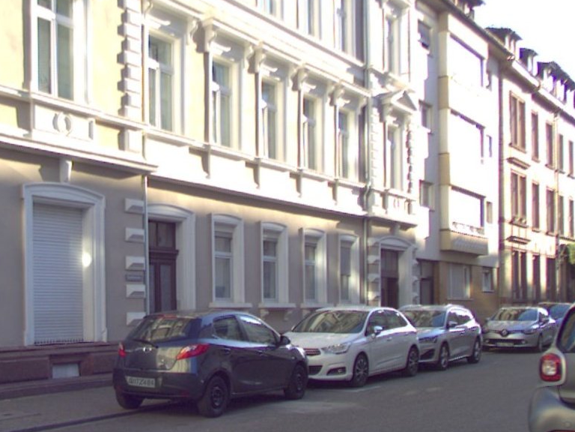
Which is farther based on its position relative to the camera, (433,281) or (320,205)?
(433,281)

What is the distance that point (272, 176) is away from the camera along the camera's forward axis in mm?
19528

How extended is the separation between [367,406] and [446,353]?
6.84m

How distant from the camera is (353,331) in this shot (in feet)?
48.7

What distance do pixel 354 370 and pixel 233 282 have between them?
486 cm

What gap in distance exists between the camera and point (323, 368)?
1382 cm

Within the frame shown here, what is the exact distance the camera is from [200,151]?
17.0 metres

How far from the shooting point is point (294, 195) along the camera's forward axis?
20.6 metres

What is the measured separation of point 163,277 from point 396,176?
486 inches

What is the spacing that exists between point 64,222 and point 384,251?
14.0 metres

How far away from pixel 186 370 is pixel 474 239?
2357cm

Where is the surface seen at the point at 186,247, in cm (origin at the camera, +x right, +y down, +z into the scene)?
(-216, 64, 1629)

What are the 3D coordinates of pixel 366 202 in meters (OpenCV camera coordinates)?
(2.27, -0.36, 24.22)

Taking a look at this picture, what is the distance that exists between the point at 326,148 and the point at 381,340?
836 centimetres

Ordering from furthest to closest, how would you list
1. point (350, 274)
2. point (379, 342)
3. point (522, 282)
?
point (522, 282) > point (350, 274) > point (379, 342)

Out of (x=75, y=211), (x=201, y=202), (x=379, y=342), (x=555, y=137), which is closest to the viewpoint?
(x=75, y=211)

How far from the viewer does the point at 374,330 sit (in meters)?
15.0

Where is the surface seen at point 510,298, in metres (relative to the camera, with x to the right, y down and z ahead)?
(9.62, 3.68, 36.48)

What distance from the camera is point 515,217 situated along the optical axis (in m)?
37.9

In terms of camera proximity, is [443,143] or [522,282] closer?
[443,143]

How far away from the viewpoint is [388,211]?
25.1m

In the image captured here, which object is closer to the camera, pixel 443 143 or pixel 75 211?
pixel 75 211

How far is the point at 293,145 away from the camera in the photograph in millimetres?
20681
